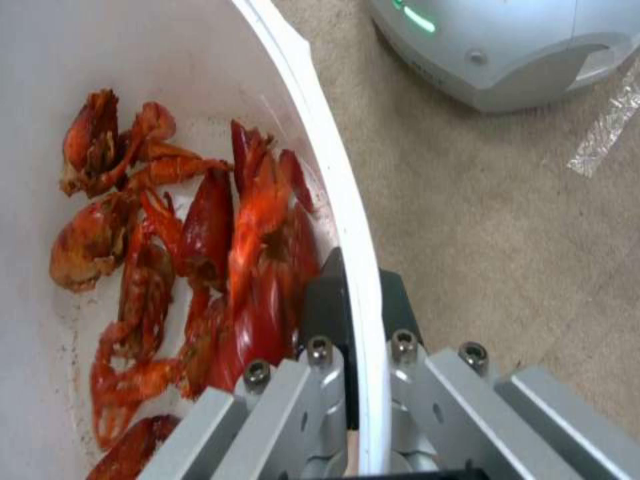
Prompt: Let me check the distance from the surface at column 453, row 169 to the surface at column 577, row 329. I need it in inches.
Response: The distance from the surface at column 453, row 169 to the surface at column 577, row 329 is 12.2 in.

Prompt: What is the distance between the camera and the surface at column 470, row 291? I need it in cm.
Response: The distance from the camera to the surface at column 470, row 291 is 63.8 cm.

